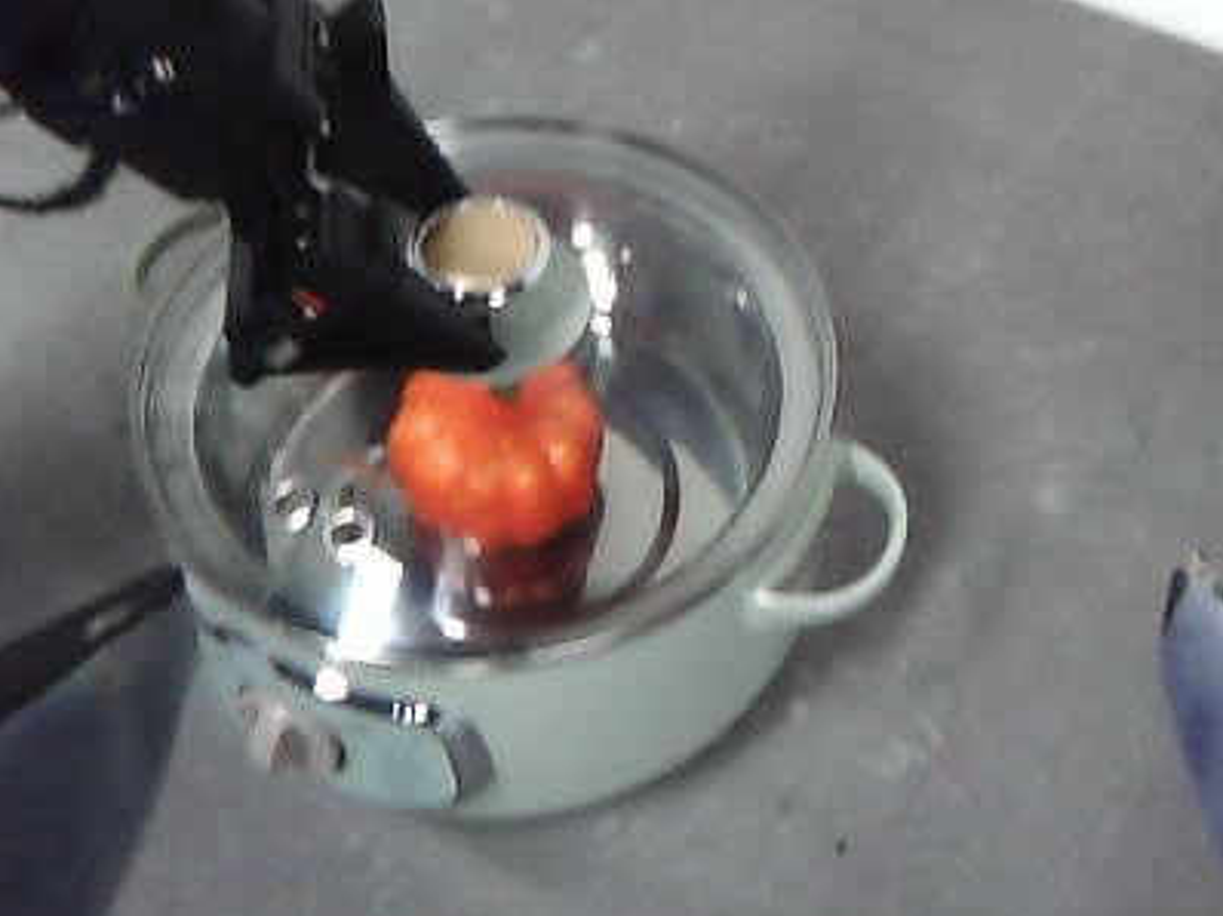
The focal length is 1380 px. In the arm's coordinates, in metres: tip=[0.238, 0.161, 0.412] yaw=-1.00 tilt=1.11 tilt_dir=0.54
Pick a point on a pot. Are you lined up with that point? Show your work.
Pot: at (376, 677)
Going straight down, the gripper lands: below the image
Error right in the image ≈ -0.074 m
Error up in the image ≈ 0.133 m
Image right, in the arm's axes = (cos(yaw), sin(yaw)) = (cos(-1.00), sin(-1.00)) = (0.540, -0.841)
Image up, in the arm's axes = (-sin(yaw), cos(yaw)) = (0.841, 0.540)
Move = error right · image right + error up · image up = -0.074 · (0.540, -0.841) + 0.133 · (0.841, 0.540) = (0.072, 0.134) m
Target = tip + move = (0.238, 0.161) + (0.072, 0.134) = (0.310, 0.295) m
Distance to move = √(0.072² + 0.134²) = 0.152 m
Lined up (within 0.02 m)? 0.152 ≥ 0.02, so no
